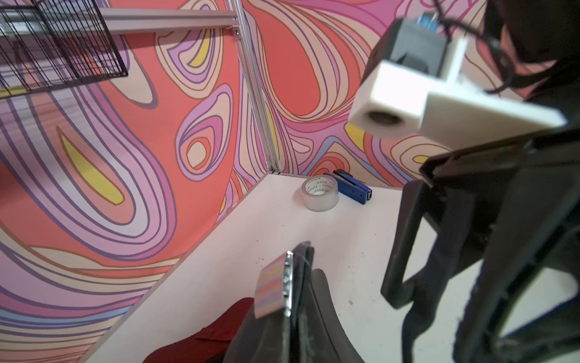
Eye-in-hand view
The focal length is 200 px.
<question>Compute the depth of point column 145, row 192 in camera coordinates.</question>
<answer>44.4 centimeters</answer>
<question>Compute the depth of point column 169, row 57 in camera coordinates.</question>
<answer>46.1 centimeters</answer>
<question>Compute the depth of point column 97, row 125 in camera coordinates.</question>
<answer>36.9 centimeters</answer>
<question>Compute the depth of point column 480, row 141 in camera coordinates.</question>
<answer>12.0 centimeters</answer>
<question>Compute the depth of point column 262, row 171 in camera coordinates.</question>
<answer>78.2 centimeters</answer>
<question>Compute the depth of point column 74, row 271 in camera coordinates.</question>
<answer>35.6 centimeters</answer>
